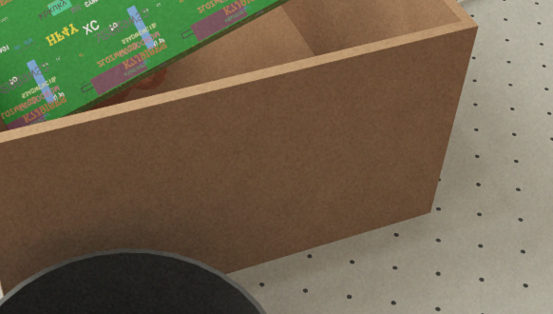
Estimate depth: the point at (171,8).
A) 37.8 centimeters B) 58.3 centimeters C) 24.5 centimeters D) 89.9 centimeters
Answer:
B
Estimate the distance between the camera and the point at (270,0).
A) 58.6 centimeters B) 37.6 centimeters
Answer:
A
Depth-wise, which is further back, the point at (474,240) or the point at (6,195)?
A) the point at (474,240) B) the point at (6,195)
Answer:
A
Identify the one closer to the camera: the point at (166,230) or the point at (446,184).
A) the point at (446,184) B) the point at (166,230)
Answer:
B
The point at (390,121) is how far from the point at (446,184)?
A) 20.4 centimeters B) 5.6 centimeters C) 8.6 centimeters D) 13.2 centimeters
Answer:
D
